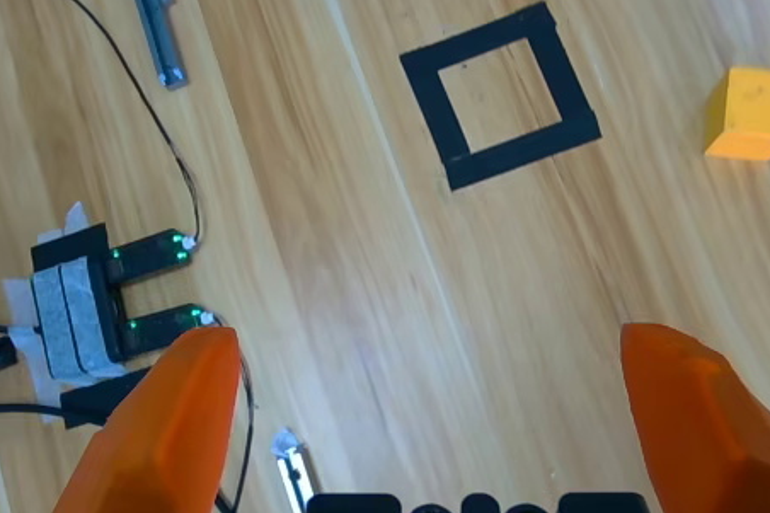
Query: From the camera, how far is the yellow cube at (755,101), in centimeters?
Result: 37.8 centimeters.
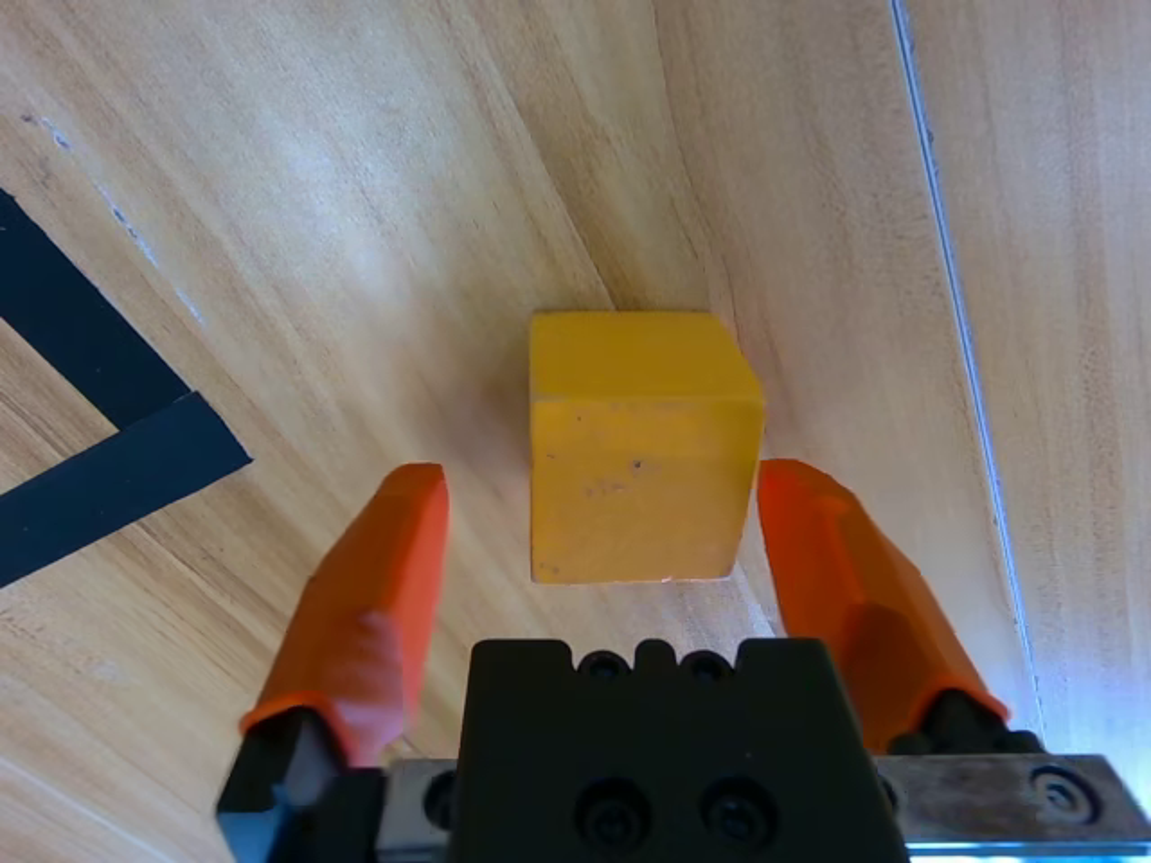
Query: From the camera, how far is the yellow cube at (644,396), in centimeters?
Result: 11.4 centimeters.
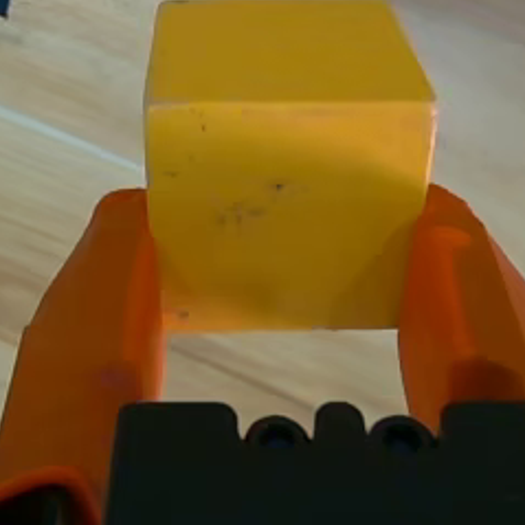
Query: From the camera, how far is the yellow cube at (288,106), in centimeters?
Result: 11.8 centimeters.
